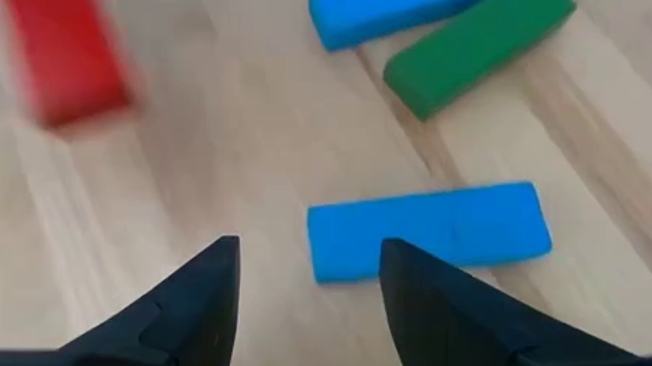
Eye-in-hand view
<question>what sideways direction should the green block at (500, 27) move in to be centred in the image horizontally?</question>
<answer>left</answer>
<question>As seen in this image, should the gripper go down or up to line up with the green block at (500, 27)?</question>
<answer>up</answer>
